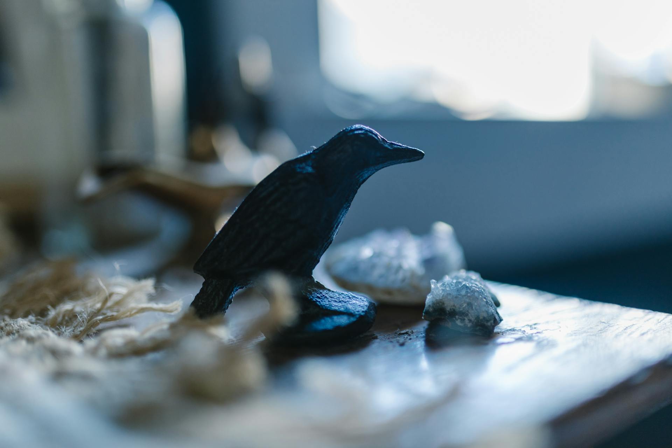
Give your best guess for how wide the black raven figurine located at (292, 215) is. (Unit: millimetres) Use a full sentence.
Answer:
Edge to edge, the black raven figurine located at (292, 215) spans 40 millimetres.
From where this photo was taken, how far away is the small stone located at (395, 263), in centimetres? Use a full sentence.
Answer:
Seen from the camera, the small stone located at (395, 263) lies at a depth of 29.5 centimetres.
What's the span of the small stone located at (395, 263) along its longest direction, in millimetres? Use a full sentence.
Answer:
Along its longest axis, the small stone located at (395, 263) measures 55 millimetres.
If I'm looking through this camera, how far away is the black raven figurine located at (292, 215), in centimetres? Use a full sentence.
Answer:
In this image, the depth of the black raven figurine located at (292, 215) is roughly 24.0 centimetres.
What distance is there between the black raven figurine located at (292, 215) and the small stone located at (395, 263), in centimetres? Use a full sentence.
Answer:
The black raven figurine located at (292, 215) and the small stone located at (395, 263) sit about 6.8 centimetres from each other.
